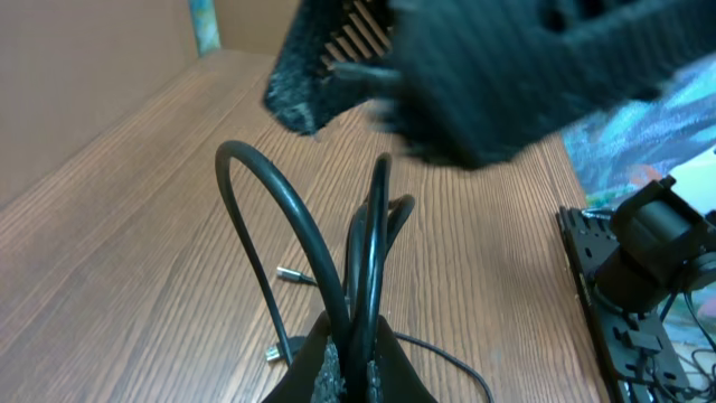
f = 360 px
the spot at pixel (477, 208) camera depth (cm) = 54
depth of the spot at pixel (663, 371) (cm) = 35
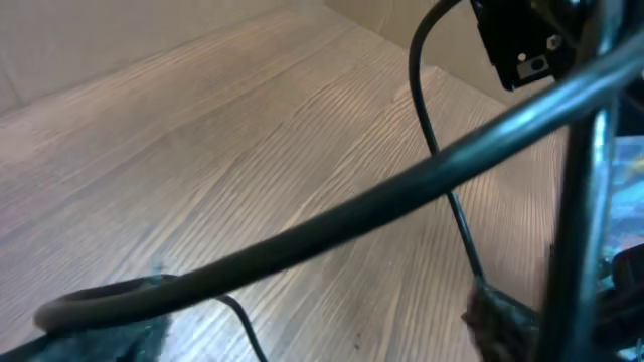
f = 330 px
the spot at pixel (541, 187) camera depth (cm) = 64
depth of the spot at pixel (414, 273) (cm) = 43
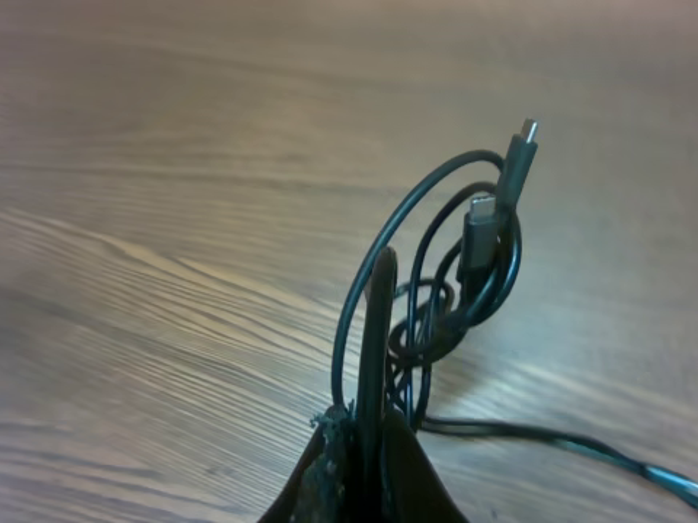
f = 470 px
the spot at pixel (450, 189) camera depth (cm) = 38
depth of the spot at pixel (58, 442) (cm) = 40
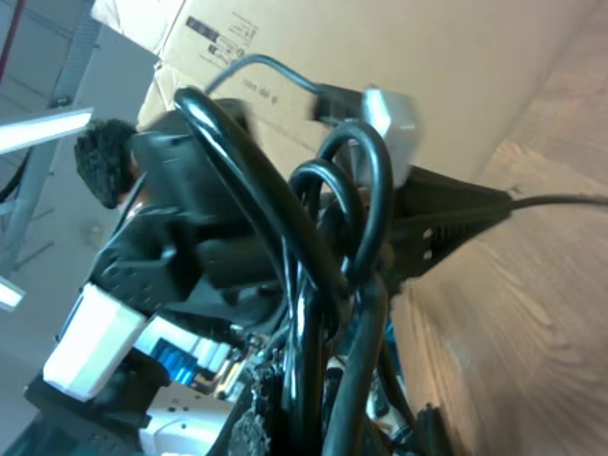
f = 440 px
the spot at pixel (558, 225) camera depth (cm) = 59
depth of the spot at pixel (534, 81) (cm) = 86
